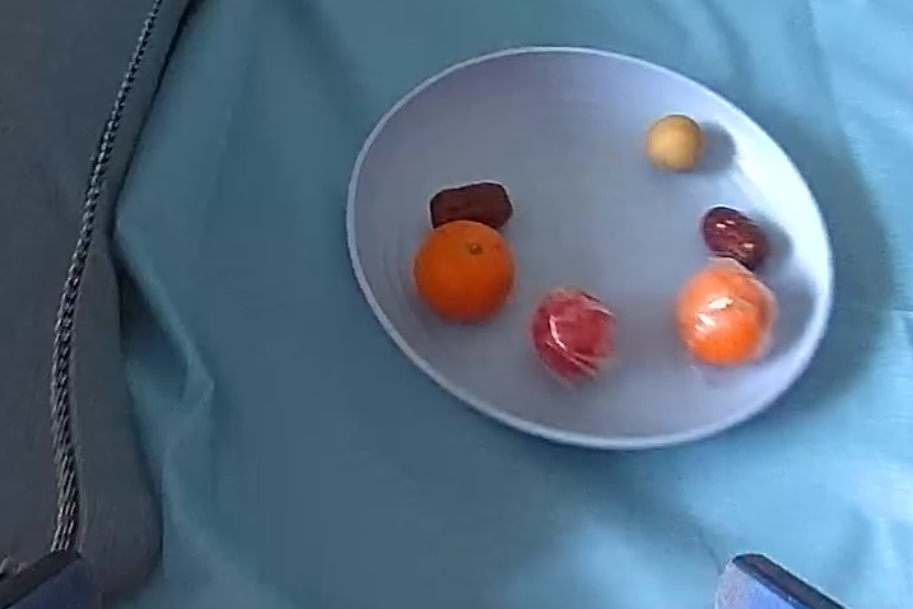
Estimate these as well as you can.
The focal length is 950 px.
The real-world width of the oval orange fruit at <465, 261> is close to 3.8 centimetres.
The 3D distance between the oval orange fruit at <465, 261> and the red fruit at <571, 325> comes to 4.6 centimetres.
In reality, the red fruit at <571, 325> is 3.3 centimetres wide.
